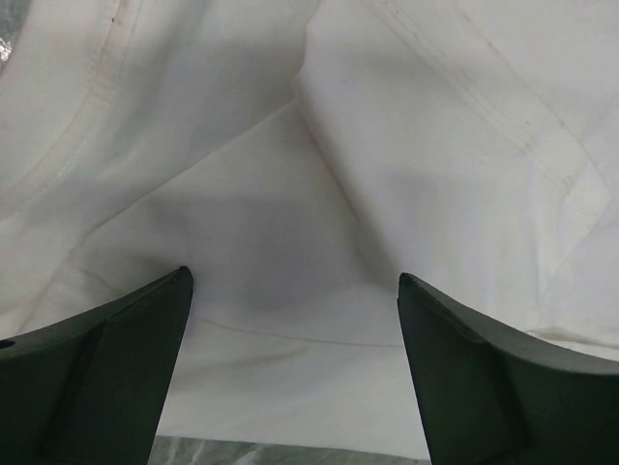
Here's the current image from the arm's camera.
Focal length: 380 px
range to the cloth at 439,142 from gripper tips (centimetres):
9
